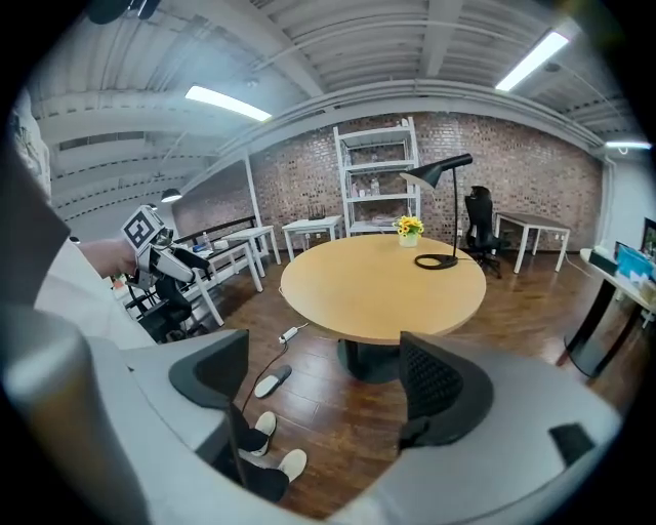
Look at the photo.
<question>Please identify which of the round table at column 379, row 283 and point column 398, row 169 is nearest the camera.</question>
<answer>the round table at column 379, row 283</answer>
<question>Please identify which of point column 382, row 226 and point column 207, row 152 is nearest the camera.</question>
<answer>point column 382, row 226</answer>
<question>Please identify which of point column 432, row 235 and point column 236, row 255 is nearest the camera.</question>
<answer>point column 432, row 235</answer>
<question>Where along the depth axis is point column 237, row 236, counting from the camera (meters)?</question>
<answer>2.66 metres</answer>
